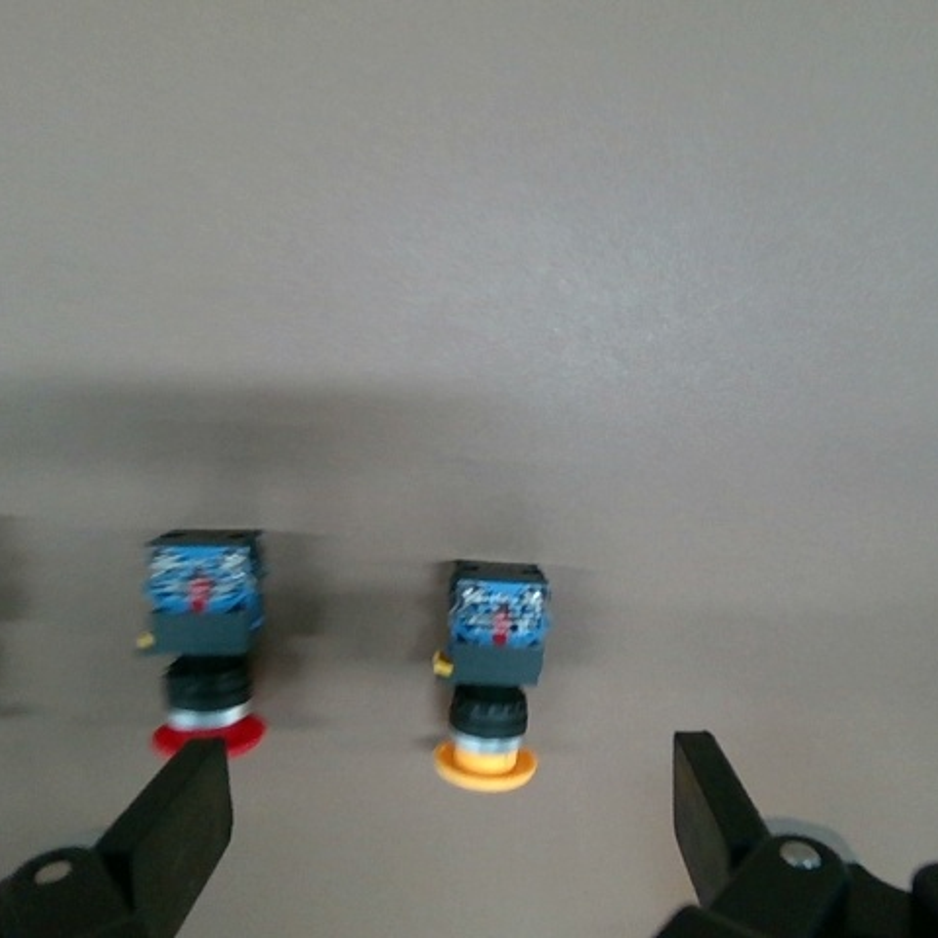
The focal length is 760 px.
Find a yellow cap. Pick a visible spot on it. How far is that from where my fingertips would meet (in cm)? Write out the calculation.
Where the fingertips would meet: at (451, 747), depth ≈ 16.4 cm
Yellow cap: at (468, 770), depth ≈ 28.0 cm
Ahead = object depth − fingertip depth = 28.0 − 16.4 = 11.6 cm
Right of the fingertips ≈ -0.1 cm
Down from the fingertips ≈ 5.1 cm
Distance = √(ahead² + right² + down²) = √(11.6² + (-0.1)² + 5.1²) = 12.7 cm
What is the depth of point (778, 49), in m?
0.27
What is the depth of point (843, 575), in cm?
30.9
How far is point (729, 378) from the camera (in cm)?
29.2
